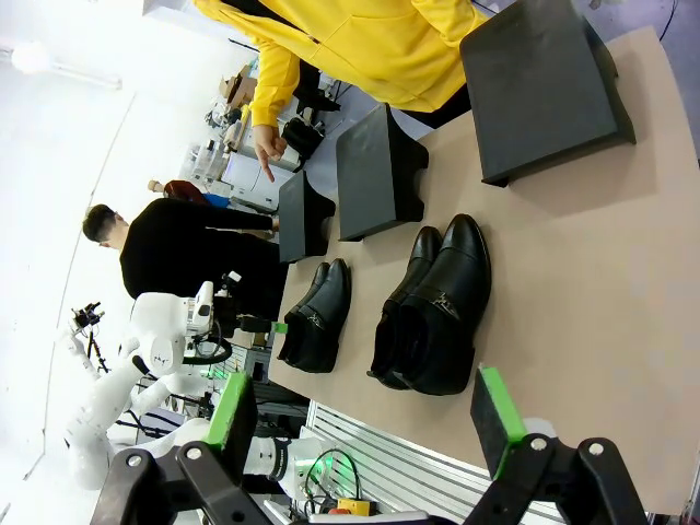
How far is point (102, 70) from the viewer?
13.548ft

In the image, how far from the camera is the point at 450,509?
0.626 metres

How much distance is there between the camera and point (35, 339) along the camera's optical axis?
418.6 centimetres

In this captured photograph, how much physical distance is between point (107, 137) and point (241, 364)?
458.8 cm

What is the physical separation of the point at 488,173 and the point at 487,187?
0.090 m

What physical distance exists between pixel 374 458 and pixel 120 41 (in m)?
5.047

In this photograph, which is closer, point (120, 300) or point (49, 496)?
point (49, 496)

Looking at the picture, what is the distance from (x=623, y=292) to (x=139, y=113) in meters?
6.228

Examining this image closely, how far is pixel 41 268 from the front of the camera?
14.077ft

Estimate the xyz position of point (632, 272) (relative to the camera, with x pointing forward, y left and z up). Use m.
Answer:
(0.351, -0.303, -0.003)

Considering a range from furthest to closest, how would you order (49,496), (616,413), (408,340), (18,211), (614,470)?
(18,211)
(49,496)
(408,340)
(616,413)
(614,470)

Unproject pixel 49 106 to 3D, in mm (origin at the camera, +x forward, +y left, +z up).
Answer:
(4185, 4358, 2361)

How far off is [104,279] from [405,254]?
17.834 ft

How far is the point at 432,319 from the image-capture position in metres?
0.507

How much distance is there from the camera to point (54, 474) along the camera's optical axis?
3505 mm

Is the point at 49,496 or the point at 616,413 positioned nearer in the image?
the point at 616,413

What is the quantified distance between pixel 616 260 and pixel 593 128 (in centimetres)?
15.0

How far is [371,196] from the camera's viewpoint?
76.6 cm

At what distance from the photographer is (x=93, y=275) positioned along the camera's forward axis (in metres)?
4.754

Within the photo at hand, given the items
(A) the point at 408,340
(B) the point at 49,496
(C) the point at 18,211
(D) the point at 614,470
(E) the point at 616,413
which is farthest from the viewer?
(C) the point at 18,211

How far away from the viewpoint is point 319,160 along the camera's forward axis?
14.365 feet

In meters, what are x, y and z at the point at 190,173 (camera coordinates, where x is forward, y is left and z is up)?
(5.494, 2.398, 1.445)

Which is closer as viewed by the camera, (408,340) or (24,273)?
(408,340)
